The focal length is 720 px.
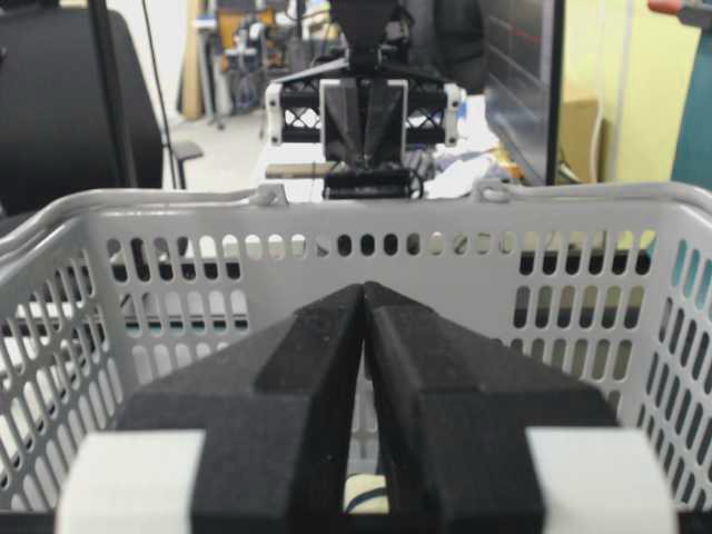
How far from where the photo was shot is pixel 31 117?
1.482 m

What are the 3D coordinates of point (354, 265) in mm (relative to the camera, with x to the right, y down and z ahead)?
(2, -8, 485)

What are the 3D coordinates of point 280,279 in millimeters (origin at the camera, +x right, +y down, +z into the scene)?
(-48, 2, 489)

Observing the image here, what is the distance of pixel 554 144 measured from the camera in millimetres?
940

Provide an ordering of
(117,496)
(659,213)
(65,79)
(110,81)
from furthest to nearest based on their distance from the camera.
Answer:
(65,79) > (110,81) > (659,213) > (117,496)

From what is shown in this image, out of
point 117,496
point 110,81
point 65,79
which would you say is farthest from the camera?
point 65,79

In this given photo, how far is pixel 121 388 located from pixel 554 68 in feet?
2.193

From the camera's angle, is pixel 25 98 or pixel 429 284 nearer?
pixel 429 284

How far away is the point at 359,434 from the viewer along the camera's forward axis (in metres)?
0.522

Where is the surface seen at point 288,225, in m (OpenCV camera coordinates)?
(-0.041, -0.034, 0.467)

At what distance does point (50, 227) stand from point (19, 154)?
120.9 centimetres

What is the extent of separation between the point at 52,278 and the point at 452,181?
822mm

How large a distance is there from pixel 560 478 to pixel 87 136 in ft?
5.138

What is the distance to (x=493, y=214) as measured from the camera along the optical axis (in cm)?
46.5

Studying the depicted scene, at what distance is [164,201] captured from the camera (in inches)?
18.64

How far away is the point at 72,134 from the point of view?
149.7cm

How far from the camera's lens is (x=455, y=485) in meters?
0.078

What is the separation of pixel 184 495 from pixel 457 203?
406 millimetres

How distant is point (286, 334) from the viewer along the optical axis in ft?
0.371

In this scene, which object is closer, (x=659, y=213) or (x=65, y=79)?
(x=659, y=213)

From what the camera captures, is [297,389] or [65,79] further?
[65,79]

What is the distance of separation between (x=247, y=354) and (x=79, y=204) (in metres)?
0.402

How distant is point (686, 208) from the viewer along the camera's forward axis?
445 mm
